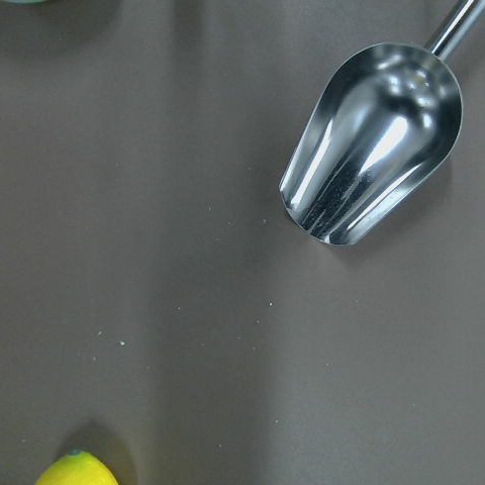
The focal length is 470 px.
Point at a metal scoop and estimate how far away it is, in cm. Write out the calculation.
Position in the image: (384, 123)
Edge pixels: (331, 80), (451, 146)
Apparent size = √((451 - 331)² + (146 - 80)²) = 137 px
Actual size ≈ 9.3 cm
Distance from the camera = focal length × actual size / apparent size = 470 × 9.3 / 137 = 31.9 cm
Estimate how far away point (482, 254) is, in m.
0.34
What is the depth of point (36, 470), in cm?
35.4
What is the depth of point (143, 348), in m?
0.35
